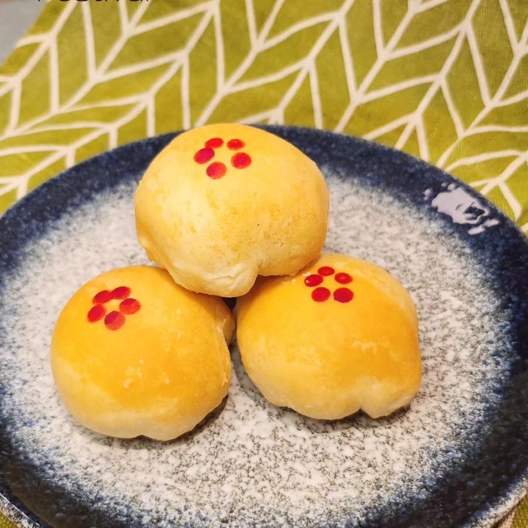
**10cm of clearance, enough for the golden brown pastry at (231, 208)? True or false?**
True.

